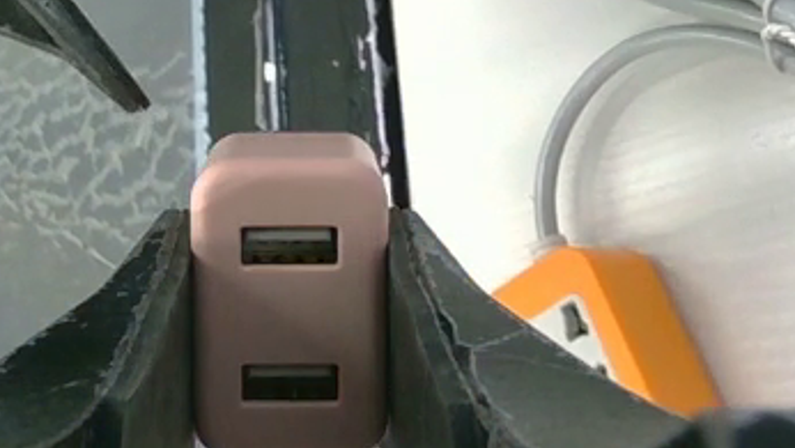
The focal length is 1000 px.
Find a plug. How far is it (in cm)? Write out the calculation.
Location: (589, 295)
Endpoints: (539, 259), (707, 372)
Span in pixels = √((707 − 539)² + (372 − 259)²) = 202 px
Actual span ≈ 5.6 cm
Depth = focal length × actual span / span in pixels = 1000 × 5.6 / 202 = 27.7 cm
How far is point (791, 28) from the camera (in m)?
0.246
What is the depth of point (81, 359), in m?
0.088
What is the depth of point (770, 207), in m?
0.281
